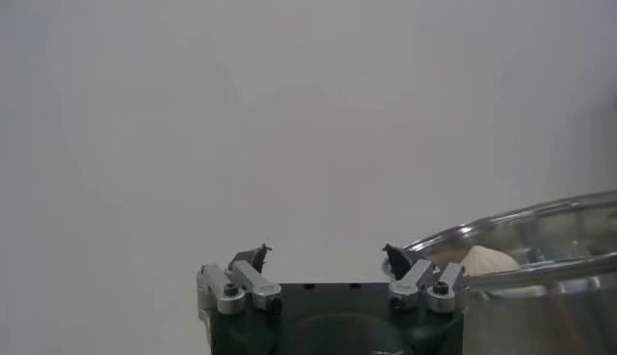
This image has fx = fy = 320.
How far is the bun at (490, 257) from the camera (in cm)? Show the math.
True span: about 5.4 cm
Edges: (461, 262), (508, 255)
Span in the image = sqrt((508 - 461)^2 + (262 - 255)^2) = 48 px
Distance from the camera = focal length * true span / span in the image = 320 * 5.4 / 48 = 36.0 cm
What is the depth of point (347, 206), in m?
0.647
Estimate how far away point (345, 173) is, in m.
0.656
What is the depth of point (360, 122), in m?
0.675
